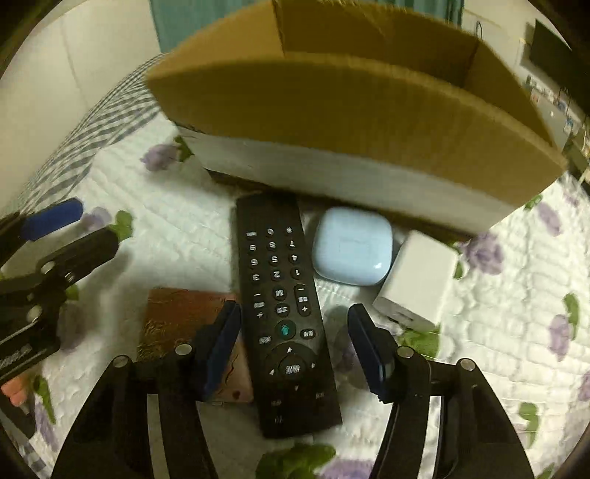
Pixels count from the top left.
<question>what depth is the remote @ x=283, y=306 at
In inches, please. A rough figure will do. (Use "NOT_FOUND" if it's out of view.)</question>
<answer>5</answer>
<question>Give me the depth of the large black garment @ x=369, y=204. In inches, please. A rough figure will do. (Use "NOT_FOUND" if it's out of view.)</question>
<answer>NOT_FOUND</answer>
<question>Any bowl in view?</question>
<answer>nope</answer>
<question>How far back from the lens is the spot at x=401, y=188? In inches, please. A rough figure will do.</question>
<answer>4</answer>
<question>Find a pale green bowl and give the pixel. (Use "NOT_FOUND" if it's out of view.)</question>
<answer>NOT_FOUND</answer>
